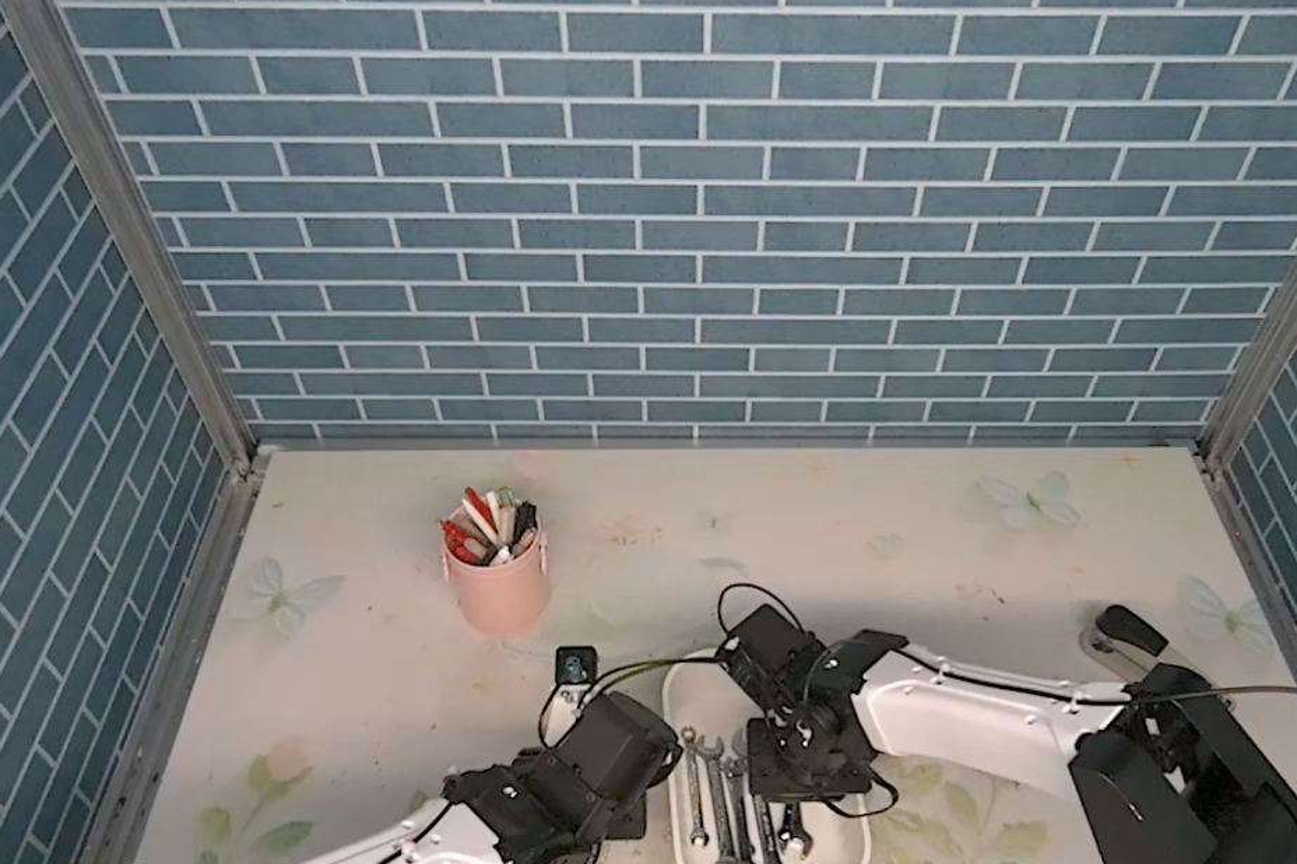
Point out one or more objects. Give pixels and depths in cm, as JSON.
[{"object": "pens in cup", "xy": [494, 526], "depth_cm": 103.2}]
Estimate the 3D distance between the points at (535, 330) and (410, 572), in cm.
29.9
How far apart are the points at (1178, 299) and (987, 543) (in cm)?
33.4
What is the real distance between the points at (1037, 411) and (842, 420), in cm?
23.6
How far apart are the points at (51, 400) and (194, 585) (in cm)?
30.2
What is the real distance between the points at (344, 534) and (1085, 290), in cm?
85.6
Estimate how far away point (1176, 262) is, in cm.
107.8
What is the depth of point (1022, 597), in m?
1.107
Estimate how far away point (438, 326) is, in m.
1.134
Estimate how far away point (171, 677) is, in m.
1.080
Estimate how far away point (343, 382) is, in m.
1.197
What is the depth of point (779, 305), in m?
1.110
